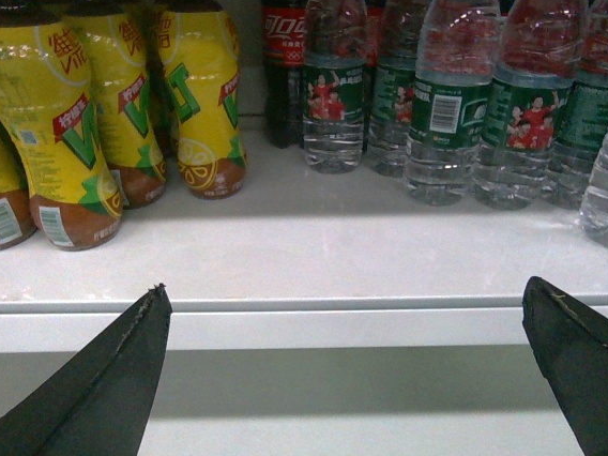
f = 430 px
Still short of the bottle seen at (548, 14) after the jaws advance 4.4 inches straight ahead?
Yes
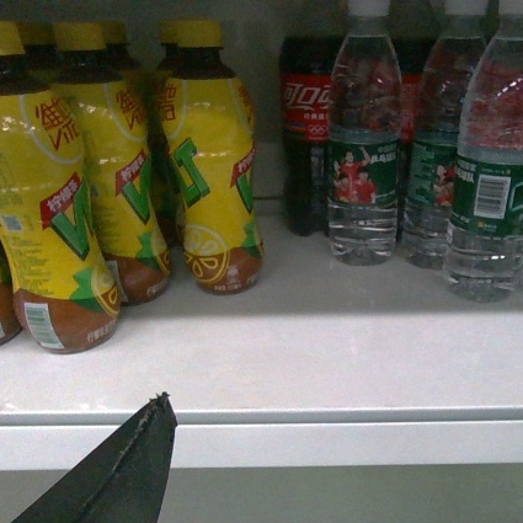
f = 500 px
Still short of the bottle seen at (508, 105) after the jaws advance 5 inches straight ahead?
Yes
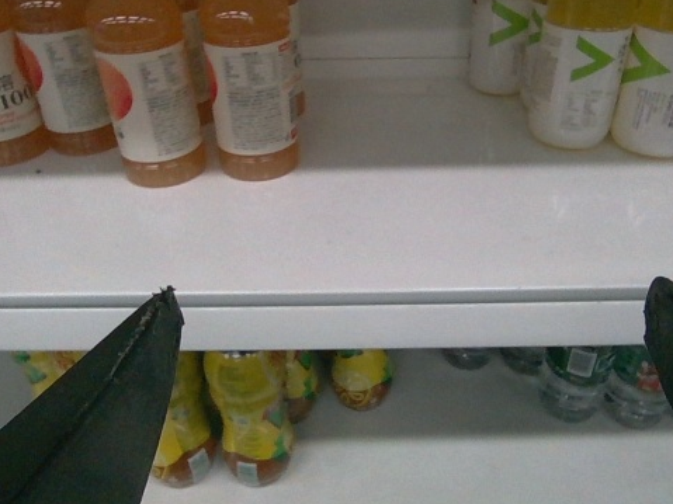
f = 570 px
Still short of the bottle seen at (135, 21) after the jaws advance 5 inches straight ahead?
Yes
